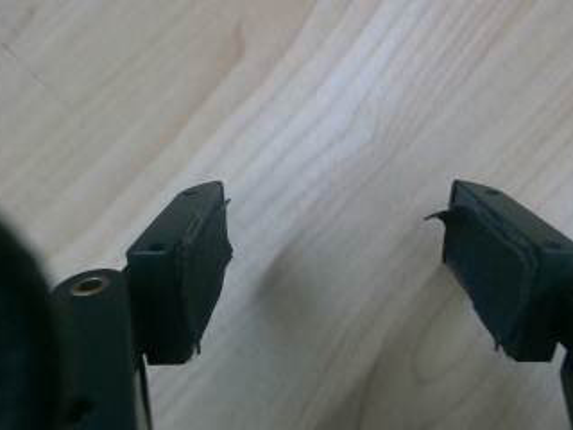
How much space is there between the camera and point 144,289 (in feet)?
0.238

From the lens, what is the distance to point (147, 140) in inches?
5.77

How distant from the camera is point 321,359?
0.354 feet

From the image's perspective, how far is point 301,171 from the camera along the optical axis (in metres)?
0.129

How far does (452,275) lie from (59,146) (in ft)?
0.490

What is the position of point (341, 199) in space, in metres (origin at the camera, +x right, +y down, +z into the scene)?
(0.017, -0.005, 0.122)

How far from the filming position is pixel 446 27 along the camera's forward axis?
0.134 meters

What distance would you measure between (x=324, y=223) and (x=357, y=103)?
44mm

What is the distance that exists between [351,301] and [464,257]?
35 mm

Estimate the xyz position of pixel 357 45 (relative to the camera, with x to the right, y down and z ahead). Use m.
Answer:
(0.026, -0.062, 0.140)

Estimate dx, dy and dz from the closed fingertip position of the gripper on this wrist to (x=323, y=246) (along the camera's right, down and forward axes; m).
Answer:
(-0.005, 0.008, 0.008)

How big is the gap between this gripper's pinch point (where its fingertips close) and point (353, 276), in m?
0.017

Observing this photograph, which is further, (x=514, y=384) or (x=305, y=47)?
(x=305, y=47)

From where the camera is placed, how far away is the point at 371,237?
11.6 cm

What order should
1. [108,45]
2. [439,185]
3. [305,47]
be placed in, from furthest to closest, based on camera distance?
[108,45]
[305,47]
[439,185]

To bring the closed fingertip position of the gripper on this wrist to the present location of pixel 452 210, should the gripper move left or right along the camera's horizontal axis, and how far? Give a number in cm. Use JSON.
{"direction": "right", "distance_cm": 2.5}

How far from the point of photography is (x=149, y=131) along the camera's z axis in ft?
0.485

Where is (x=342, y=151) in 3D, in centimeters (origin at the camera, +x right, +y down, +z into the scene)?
(1.9, -2.1, 12.7)

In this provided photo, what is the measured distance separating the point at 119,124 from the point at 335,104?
83 mm

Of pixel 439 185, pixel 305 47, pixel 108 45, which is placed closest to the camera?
pixel 439 185

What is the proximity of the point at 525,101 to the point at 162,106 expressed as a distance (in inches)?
5.01

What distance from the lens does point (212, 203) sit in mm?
93

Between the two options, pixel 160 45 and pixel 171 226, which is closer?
pixel 171 226

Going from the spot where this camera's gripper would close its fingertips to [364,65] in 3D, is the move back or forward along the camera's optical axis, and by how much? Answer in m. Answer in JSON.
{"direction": "forward", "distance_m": 0.026}

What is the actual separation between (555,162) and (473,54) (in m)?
0.046

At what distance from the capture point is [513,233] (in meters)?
0.073

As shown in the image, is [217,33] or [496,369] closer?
[496,369]
